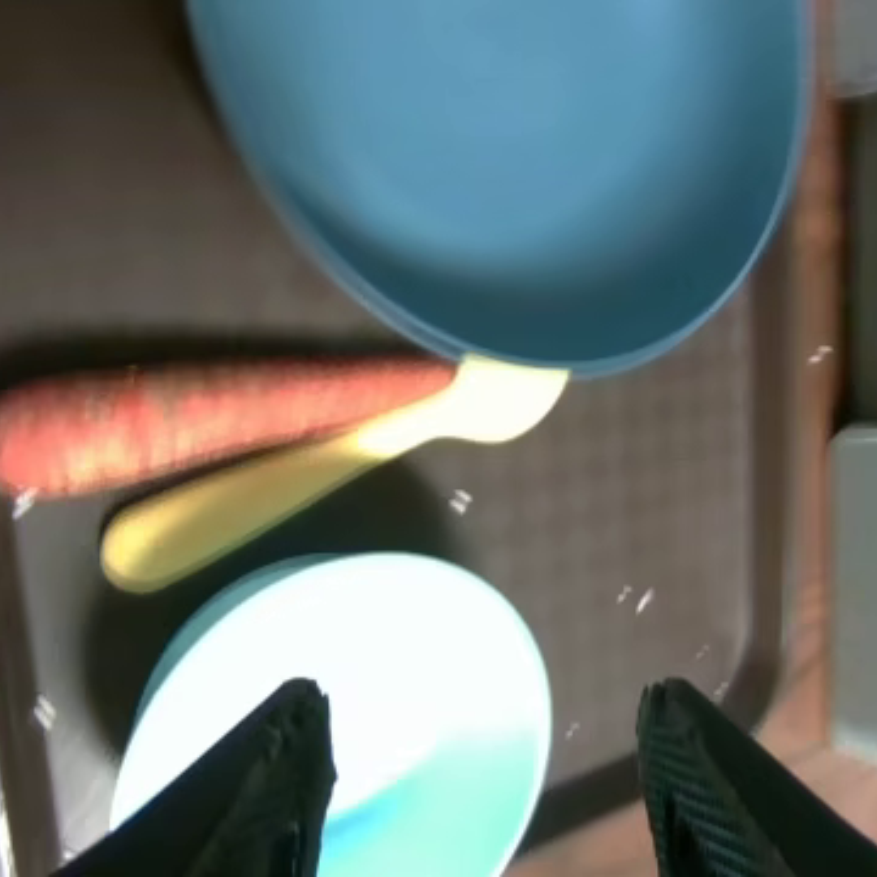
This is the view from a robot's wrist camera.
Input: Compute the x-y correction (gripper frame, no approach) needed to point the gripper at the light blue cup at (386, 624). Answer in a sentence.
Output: The in-plane displacement from the gripper axis to the light blue cup at (386, 624) amounts to 2.7 cm to the left and 7.9 cm down.
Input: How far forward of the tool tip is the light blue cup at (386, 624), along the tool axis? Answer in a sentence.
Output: Ignoring sideways offset, the light blue cup at (386, 624) is ahead of the fingertips along the approach axis by 11.4 cm.
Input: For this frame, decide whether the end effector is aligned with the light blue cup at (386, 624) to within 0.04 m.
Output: no
